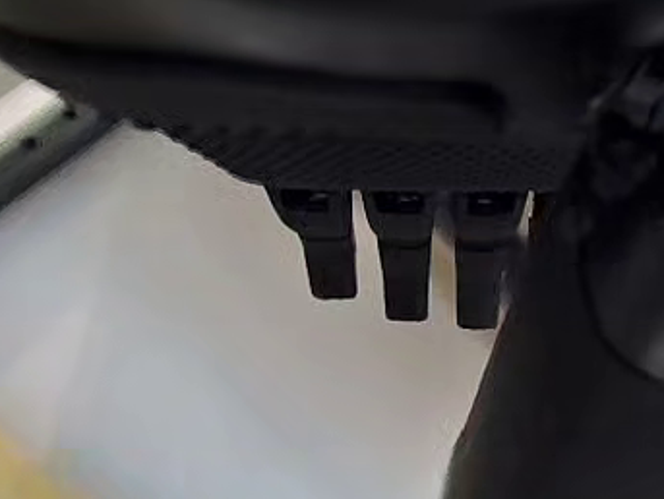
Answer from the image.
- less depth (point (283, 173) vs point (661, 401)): Point (661, 401)
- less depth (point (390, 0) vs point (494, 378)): Point (390, 0)
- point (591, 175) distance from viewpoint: 5.8 centimeters
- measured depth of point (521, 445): 6.8 centimeters
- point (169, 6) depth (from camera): 5.6 centimeters
